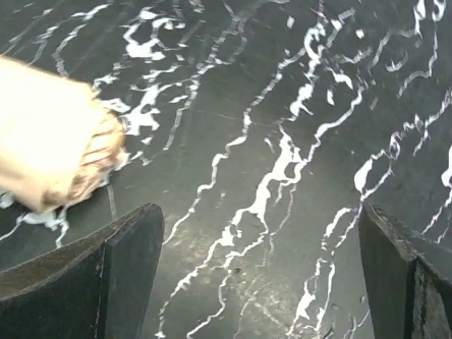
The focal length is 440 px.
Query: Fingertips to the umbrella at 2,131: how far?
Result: The gap is 148 millimeters.
